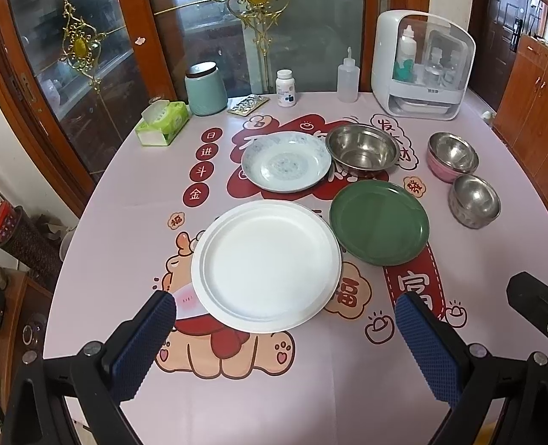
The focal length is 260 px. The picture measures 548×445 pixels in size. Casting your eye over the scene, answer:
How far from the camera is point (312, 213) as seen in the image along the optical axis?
1.412ft

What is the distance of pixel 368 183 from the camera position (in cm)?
45.7

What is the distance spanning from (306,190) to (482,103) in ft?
10.091

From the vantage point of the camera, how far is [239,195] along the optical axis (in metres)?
0.495

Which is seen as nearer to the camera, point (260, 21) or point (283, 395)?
point (283, 395)

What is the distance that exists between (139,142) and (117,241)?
0.342 meters

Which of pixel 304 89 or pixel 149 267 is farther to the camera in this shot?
pixel 304 89

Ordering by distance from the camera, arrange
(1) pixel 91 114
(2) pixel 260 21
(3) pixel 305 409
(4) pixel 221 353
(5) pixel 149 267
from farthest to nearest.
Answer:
(1) pixel 91 114
(2) pixel 260 21
(5) pixel 149 267
(4) pixel 221 353
(3) pixel 305 409

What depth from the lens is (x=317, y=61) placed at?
684mm

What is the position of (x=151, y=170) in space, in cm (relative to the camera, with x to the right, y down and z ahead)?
(-29.5, -12.4, 57.2)

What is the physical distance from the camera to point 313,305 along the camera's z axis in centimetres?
33.9

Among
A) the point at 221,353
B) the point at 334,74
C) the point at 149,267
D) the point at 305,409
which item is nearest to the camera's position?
the point at 305,409

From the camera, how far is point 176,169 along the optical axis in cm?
56.0

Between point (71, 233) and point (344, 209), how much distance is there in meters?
1.537

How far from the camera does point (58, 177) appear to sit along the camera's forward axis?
970 millimetres

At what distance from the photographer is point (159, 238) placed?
1.485 ft

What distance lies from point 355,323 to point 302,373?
0.101 m

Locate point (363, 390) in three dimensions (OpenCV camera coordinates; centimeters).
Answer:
(11.6, 22.1, 27.8)

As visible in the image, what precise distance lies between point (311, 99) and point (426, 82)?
0.329m

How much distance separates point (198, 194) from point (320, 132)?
0.315m

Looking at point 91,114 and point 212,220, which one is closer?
point 212,220

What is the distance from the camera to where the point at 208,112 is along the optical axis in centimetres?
68.0

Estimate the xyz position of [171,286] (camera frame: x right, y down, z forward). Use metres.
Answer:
(-0.166, 0.104, 0.394)
